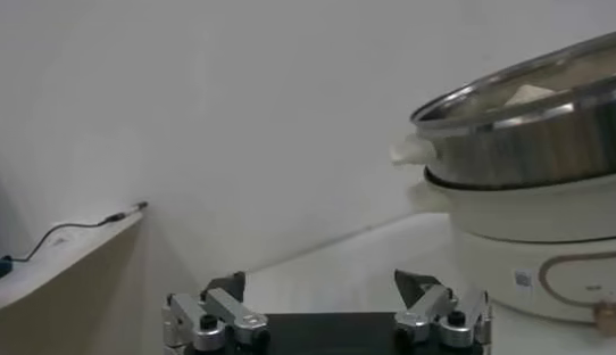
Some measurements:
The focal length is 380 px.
**Question:** Estimate how far the spot at pixel [518, 201] lies from the spot at pixel [600, 96] in the physical scene.
**Answer:** The distance is about 98 millimeters.

**Question:** How far back from the lens is the spot at pixel [557, 18]?
**Answer:** Looks like 674 millimeters.

**Question:** depth of the spot at pixel [144, 8]
**Answer:** The spot at pixel [144, 8] sits about 676 millimeters away.

**Question:** Is the spot at pixel [518, 201] nearer to the point the photo was taken from than the spot at pixel [39, 345]?
**Answer:** Yep.

**Question:** I'd like to know how much farther the spot at pixel [106, 328] is than the spot at pixel [286, 89] from where the camera is.
**Answer:** It's 128 millimeters farther away.

**Question:** What is the depth value of the spot at pixel [600, 96]?
**Answer:** 277 millimeters.

